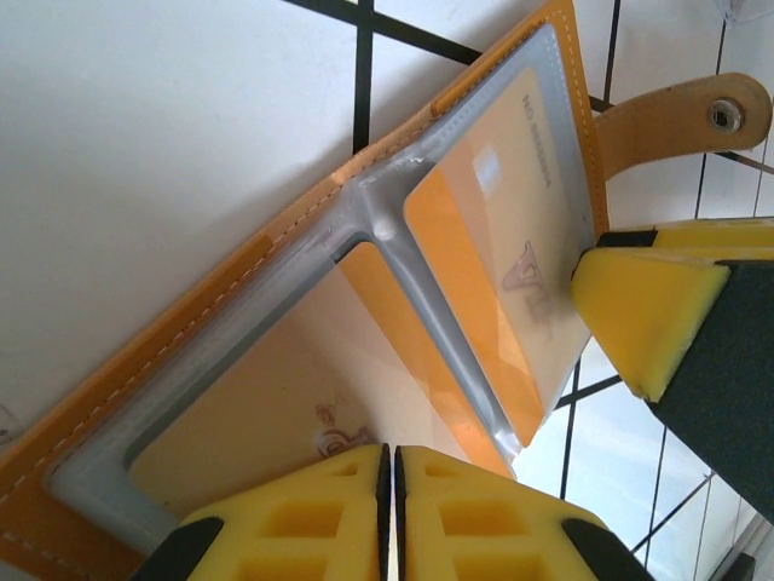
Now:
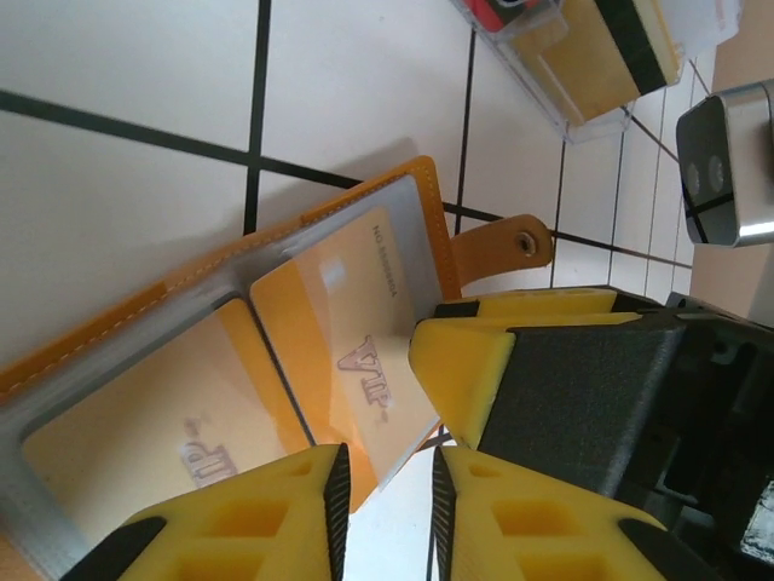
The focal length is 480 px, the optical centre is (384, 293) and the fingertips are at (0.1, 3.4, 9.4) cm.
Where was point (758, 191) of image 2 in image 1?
out of view
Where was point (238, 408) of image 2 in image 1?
[381, 380]
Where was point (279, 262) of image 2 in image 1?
[421, 172]
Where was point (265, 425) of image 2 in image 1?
[414, 392]
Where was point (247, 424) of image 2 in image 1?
[393, 395]
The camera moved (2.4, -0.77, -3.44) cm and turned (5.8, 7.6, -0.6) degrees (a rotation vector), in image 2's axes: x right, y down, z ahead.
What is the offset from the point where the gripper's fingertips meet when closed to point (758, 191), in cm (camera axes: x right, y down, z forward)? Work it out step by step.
In image 1: out of view, so can't triangulate
Depth by eye ≈ 12.1 cm
Right of the camera ≈ 9.6 cm
Down from the camera ≈ -2.6 cm
Offset = (right, down, depth) - fingertips = (9.6, -2.6, 12.1) - (0.1, 3.4, 9.4) = (9.5, -6.0, 2.7) cm
Between the fingers? no
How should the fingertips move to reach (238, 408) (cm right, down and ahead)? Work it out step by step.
In image 1: (381, 380)
Lens distortion: small
Without the rotation = (381, 380) rotated by (-5.8, -7.6, 0.6) degrees = (315, 432)
Parallax in x = 315 - 238 = 77 px
Pixels from centre = 315 - 384 = -69 px
Depth = (focal length × move right - pixels from centre × move ahead) / parallax = (480 × 2.4 - (-69) × (-3.44)) / 77 = (1152 - 237.36) / 77 = 914.64 / 77 = 11.9 cm
Right of the camera = (x - centre x) × depth / focal length = (238 - 384) × 11.9 / 480 = -3.6 cm
Down from the camera = (y - centre y) × depth / focal length = (408 - 293) × 11.9 / 480 = 2.9 cm
Offset = (right, down, depth) - fingertips = (-3.6, 2.9, 11.9) - (0.1, 3.4, 9.4) = (-3.7, -0.5, 2.5) cm
Between the fingers? no
